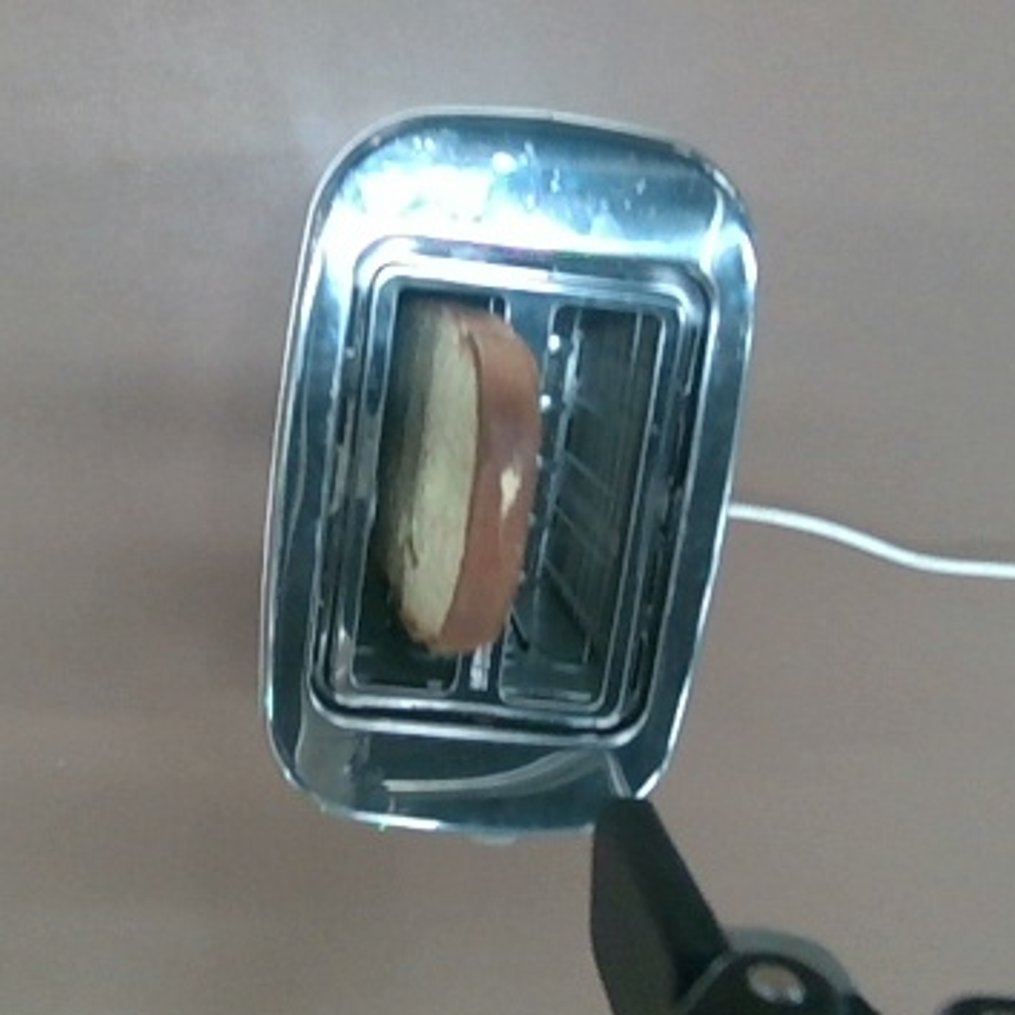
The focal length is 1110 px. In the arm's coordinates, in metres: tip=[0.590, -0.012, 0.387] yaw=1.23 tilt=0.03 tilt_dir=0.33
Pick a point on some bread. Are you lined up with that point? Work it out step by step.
Bread: at (454, 477)
Spot straight below the gripper: (300, 507)
Offset right in the picture ≈ 0.047 m
Offset up in the picture ≈ 0.018 m
Picture right, in the arm's axes = (cos(yaw), sin(yaw)) = (cos(1.23), sin(1.23)) = (0.334, 0.942)
Picture up, in the arm's axes = (-sin(yaw), cos(yaw)) = (-0.942, 0.334)
Move = offset right · picture right + offset up · picture up = 0.047 · (0.334, 0.942) + 0.018 · (-0.942, 0.334) = (-0.001, 0.050) m
New position = tip + move = (0.590, -0.012) + (-0.001, 0.050) = (0.589, 0.038) m
Distance to move = √((-0.001)² + 0.050²) = 0.050 m
Lined up (within 0.02 m)? 0.050 ≥ 0.02, so no
